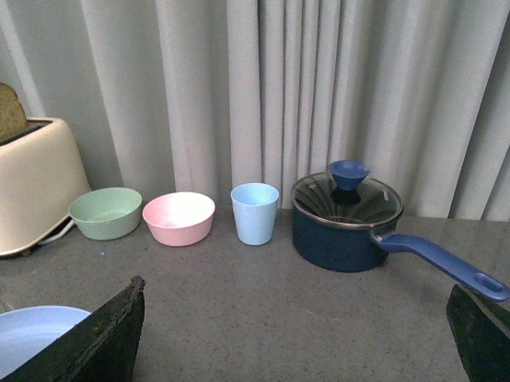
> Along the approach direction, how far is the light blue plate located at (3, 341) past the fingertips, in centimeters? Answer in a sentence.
For the fingertips to be even with the light blue plate located at (3, 341), the arm must advance 19.7 centimeters.
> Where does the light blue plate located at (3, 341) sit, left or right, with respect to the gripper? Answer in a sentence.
To bring the tool in line with the light blue plate located at (3, 341), nudge it left.
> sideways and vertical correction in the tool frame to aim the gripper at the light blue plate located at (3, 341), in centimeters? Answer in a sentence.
The in-plane displacement from the gripper axis to the light blue plate located at (3, 341) amounts to 29.4 centimeters left and 25.2 centimeters down.
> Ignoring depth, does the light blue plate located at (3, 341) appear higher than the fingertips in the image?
No.
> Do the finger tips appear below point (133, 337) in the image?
No.
